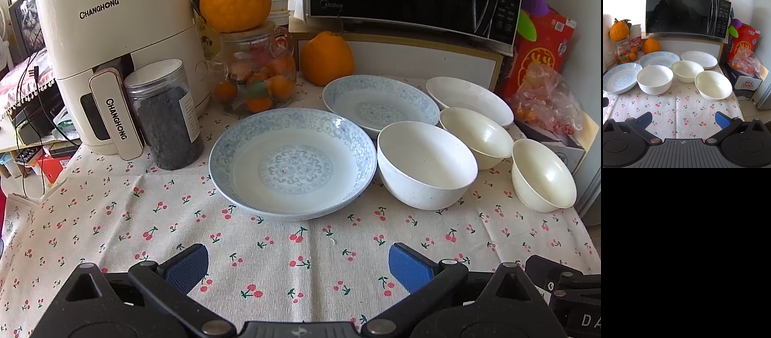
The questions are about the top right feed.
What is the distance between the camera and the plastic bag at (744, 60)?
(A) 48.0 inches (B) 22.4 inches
(B) 22.4 inches
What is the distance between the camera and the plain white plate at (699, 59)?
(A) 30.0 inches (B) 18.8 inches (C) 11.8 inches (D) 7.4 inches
(B) 18.8 inches
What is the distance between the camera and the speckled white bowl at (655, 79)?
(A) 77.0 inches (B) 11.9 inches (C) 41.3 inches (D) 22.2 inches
(B) 11.9 inches
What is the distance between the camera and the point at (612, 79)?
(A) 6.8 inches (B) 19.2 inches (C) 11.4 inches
(C) 11.4 inches
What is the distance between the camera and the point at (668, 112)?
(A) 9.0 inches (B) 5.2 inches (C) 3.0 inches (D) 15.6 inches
(A) 9.0 inches
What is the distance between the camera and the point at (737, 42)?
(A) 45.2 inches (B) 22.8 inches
(B) 22.8 inches
